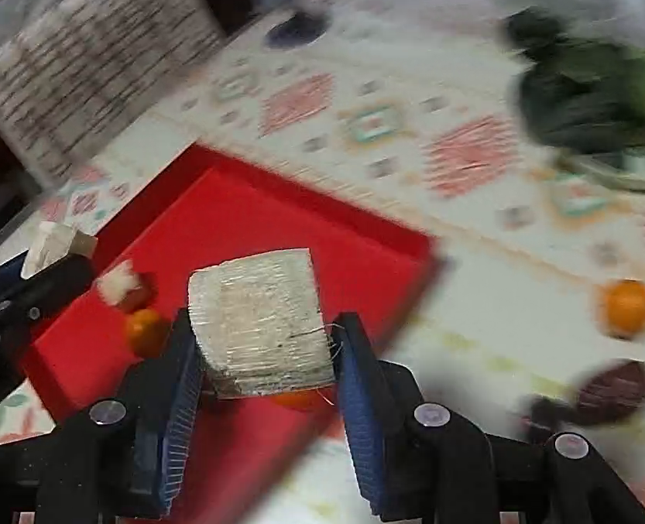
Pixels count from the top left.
1. Along the camera's viewing axis, how much farther is the point at x=522, y=66 than the point at x=480, y=232?
[A] 0.25 m [B] 0.15 m [C] 0.09 m [D] 0.05 m
[C] 0.09 m
2. Along the camera's viewing axis, how much farther is the point at x=265, y=453 than the point at x=434, y=441?
[A] 0.02 m [B] 0.04 m [C] 0.08 m [D] 0.18 m
[D] 0.18 m
3. Along the camera's viewing axis, how much farther is the point at x=155, y=87 than the point at x=94, y=189?
[A] 0.13 m [B] 0.27 m [C] 0.57 m
[B] 0.27 m
4. Please determine how far apart the point at x=155, y=87 and the point at x=265, y=453 are.
[A] 0.66 m [B] 0.14 m [C] 0.06 m [D] 0.30 m
[A] 0.66 m
5. Would you say the point at x=590, y=164 sits under 0.2 m away from the camera?
[A] No [B] Yes
[A] No
6. Q: distance between the point at x=522, y=66 and the point at x=94, y=189?
[A] 0.26 m [B] 0.45 m
[B] 0.45 m
7. How much distance lies between the point at x=480, y=232 and the point at x=434, y=441, point to point?
[A] 0.06 m [B] 0.53 m [C] 0.12 m [D] 0.26 m
[D] 0.26 m
